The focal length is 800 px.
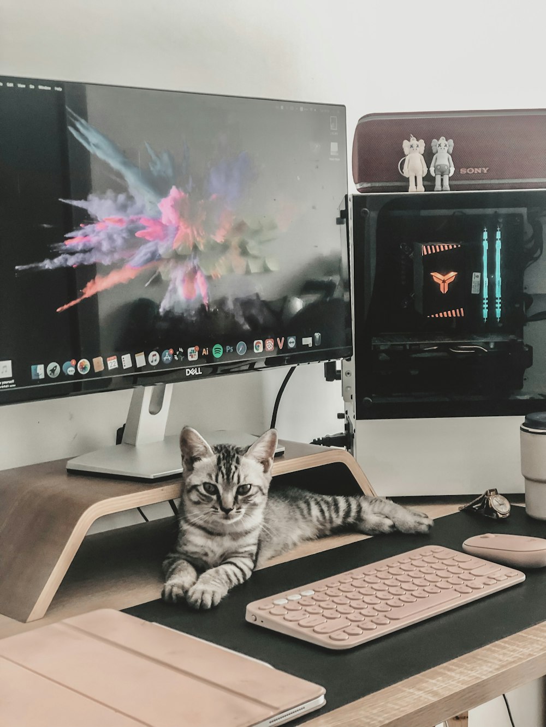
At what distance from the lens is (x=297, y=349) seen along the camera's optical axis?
3.81 feet

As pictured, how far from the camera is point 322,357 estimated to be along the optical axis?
1187 millimetres

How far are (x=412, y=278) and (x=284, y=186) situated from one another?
25cm

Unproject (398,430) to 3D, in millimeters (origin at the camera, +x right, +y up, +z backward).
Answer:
(190, -101, -1207)

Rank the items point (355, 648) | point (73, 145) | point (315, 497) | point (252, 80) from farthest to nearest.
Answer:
1. point (252, 80)
2. point (315, 497)
3. point (73, 145)
4. point (355, 648)

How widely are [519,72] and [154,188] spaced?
1.07 m

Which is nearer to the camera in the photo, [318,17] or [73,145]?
[73,145]

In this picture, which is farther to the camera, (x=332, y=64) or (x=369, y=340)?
(x=332, y=64)

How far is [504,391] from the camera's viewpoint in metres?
1.22

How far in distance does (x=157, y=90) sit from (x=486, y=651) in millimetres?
750

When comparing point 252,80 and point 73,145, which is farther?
point 252,80

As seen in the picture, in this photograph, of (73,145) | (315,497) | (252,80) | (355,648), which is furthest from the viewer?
(252,80)

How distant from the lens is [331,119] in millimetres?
1185

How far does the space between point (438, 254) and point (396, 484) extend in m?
0.36

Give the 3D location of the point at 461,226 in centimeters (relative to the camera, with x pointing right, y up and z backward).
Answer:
(29, 21, -121)

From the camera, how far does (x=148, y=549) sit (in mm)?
1053

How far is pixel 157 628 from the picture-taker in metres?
0.75

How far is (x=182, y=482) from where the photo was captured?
961 mm

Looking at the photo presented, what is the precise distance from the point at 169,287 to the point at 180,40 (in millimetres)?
498

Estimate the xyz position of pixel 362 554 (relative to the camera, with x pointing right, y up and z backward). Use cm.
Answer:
(11, -24, -98)

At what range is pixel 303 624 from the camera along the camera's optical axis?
2.45 feet

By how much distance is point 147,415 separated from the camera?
1.08 m

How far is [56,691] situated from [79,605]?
24 centimetres
